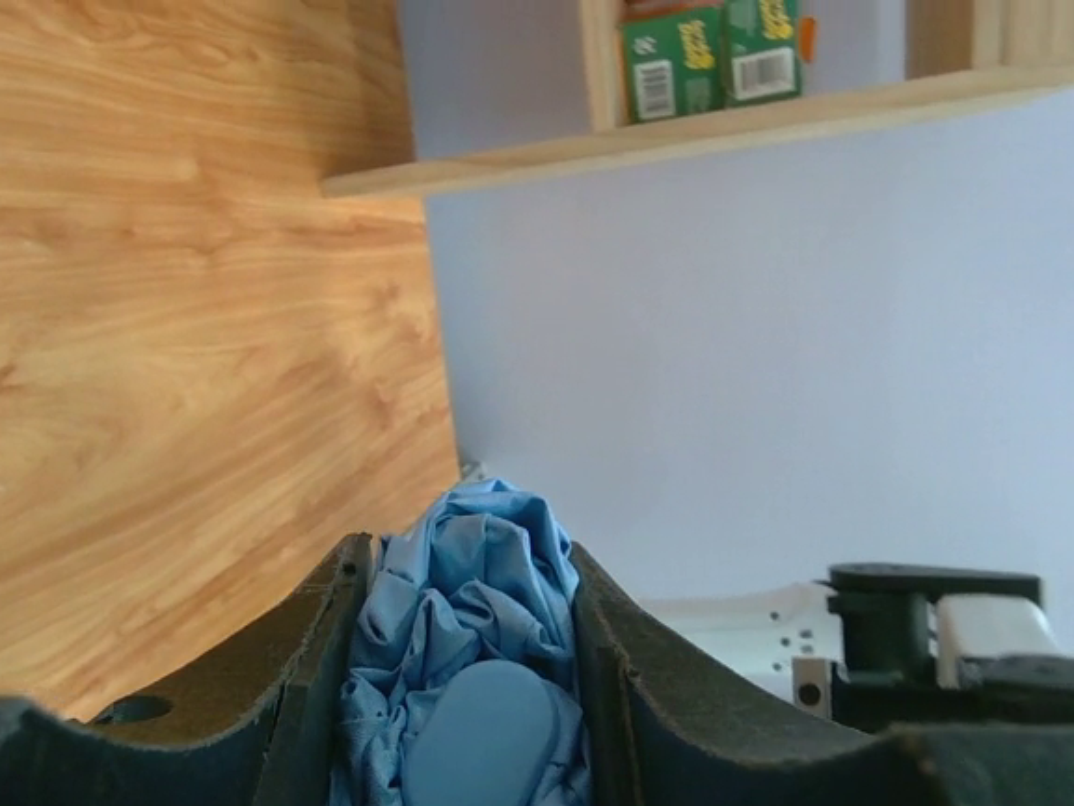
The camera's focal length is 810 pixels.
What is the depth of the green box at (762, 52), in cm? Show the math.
Actual size: about 4.6 cm
Opposite edges: (721, 54), (795, 51)
Size in pixels = sqrt((795 - 721)^2 + (54 - 51)^2) = 74 px
Distance = focal length * actual size / size in pixels = 810 * 4.6 / 74 = 50.4 cm
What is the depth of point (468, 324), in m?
0.85
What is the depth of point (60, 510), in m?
0.36
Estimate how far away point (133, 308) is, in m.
0.41
